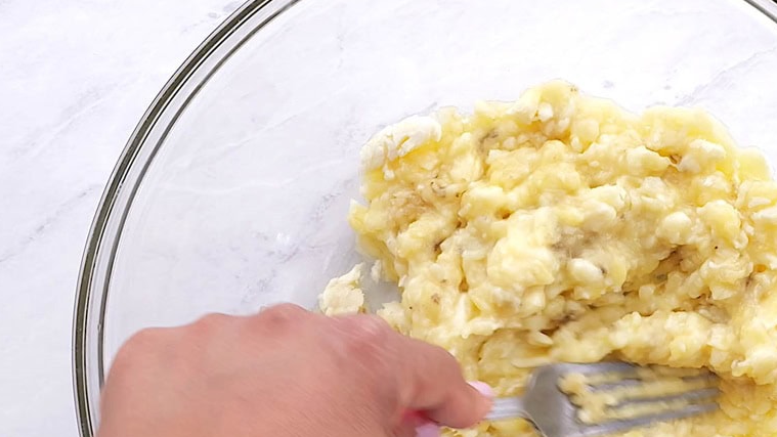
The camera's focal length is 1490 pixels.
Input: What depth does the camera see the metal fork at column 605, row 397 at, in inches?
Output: 17.6 in.
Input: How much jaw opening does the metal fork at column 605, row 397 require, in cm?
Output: 2.1 cm.
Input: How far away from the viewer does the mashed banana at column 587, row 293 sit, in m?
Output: 0.452 m.
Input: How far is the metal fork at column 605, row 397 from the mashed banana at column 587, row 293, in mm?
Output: 32 mm.
